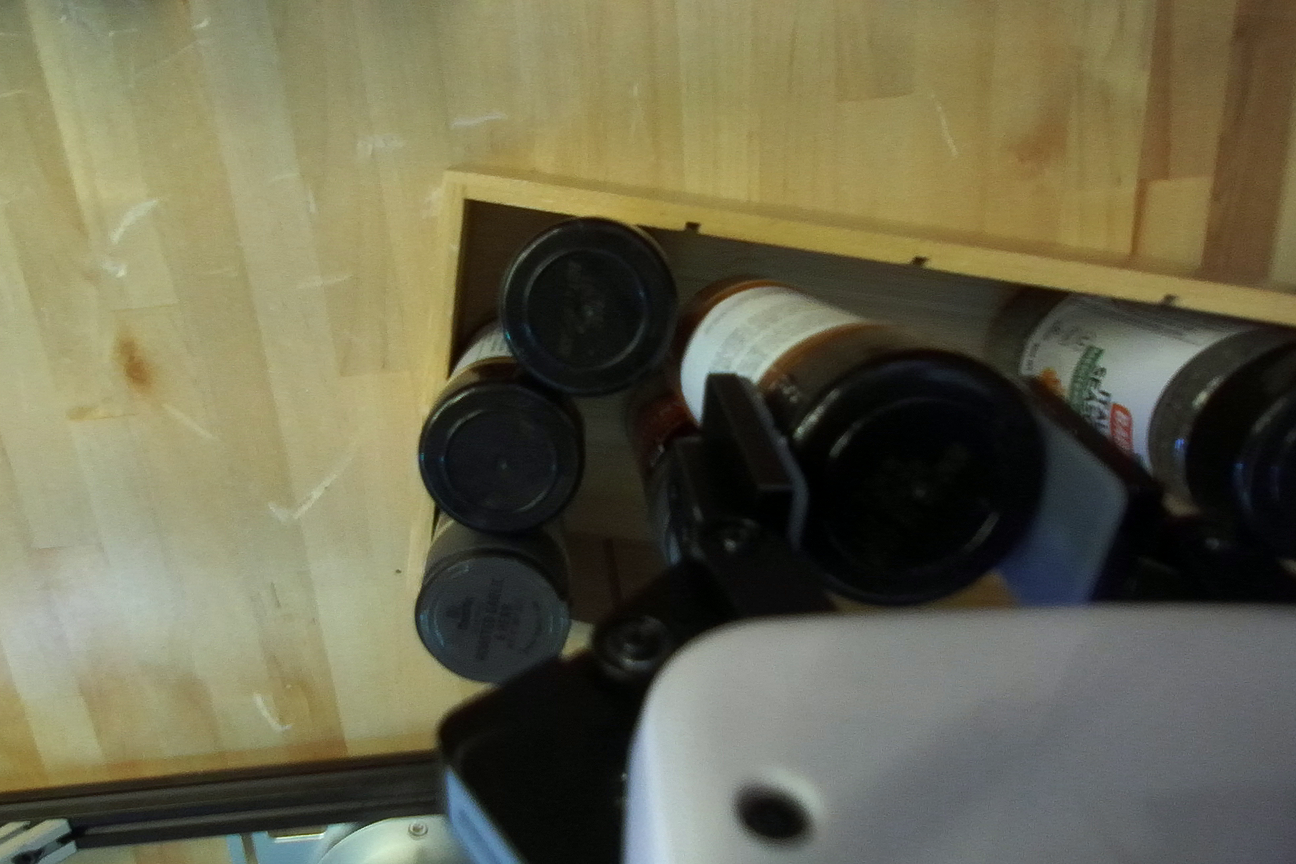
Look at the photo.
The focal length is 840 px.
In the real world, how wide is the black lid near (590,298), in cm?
4.3cm or so.
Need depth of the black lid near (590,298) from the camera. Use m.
Depth: 0.206m.
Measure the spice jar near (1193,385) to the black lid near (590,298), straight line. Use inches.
approx 6.5in
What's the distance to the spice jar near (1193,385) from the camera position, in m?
I'd estimate 0.224m.
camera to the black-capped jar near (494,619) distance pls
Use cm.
23.1cm, roughly.
